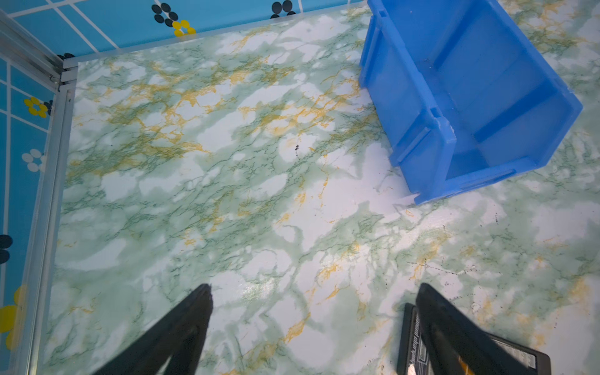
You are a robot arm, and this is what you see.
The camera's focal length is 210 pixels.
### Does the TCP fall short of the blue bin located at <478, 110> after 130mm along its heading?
yes

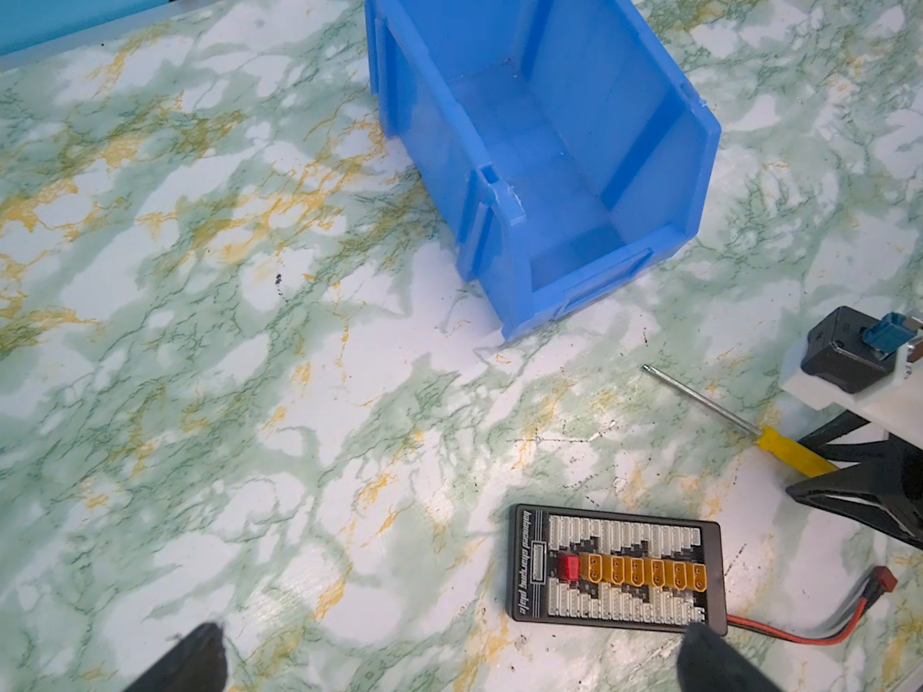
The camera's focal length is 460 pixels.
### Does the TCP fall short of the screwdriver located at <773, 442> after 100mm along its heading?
yes

